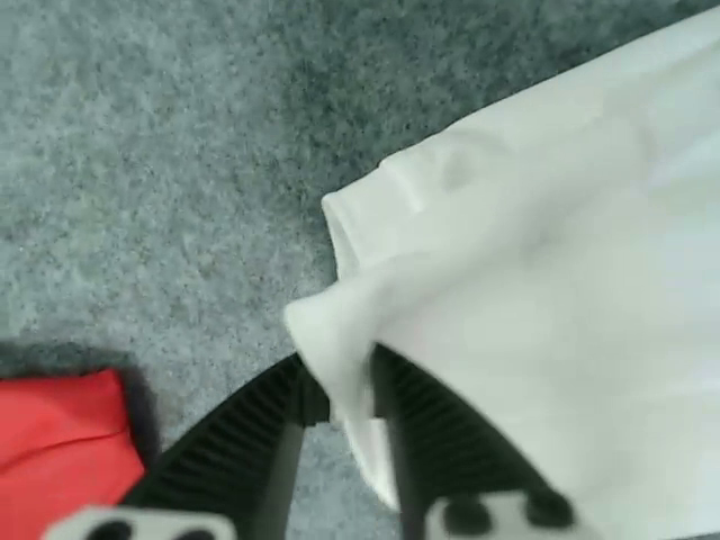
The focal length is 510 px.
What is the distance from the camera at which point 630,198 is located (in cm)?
14.3

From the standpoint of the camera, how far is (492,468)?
86 mm

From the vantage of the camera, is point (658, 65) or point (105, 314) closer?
point (658, 65)

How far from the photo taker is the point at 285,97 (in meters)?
0.145

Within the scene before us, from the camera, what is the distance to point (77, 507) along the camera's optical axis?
17.3 cm

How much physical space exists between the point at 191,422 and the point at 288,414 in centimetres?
9.3

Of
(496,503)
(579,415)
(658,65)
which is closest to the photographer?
(496,503)

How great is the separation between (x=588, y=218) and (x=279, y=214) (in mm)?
91

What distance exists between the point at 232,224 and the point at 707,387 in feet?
0.510

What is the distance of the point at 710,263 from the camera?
0.483ft

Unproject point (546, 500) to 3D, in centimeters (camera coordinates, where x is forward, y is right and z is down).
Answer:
(7.6, 2.8, 3.4)

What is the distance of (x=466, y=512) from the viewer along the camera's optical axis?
74mm

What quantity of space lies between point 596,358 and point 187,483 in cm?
12.7

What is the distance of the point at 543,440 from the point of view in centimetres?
16.6

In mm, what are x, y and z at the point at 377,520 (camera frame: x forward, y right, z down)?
(196, 7, 96)

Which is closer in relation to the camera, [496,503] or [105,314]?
[496,503]

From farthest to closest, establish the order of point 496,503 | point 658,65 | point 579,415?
point 579,415
point 658,65
point 496,503

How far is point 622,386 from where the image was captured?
161 mm

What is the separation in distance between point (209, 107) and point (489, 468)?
0.393ft

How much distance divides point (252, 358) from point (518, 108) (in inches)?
4.51

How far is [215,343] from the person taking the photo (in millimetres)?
172

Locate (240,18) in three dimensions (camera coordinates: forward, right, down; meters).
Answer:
(0.139, -0.032, -0.069)
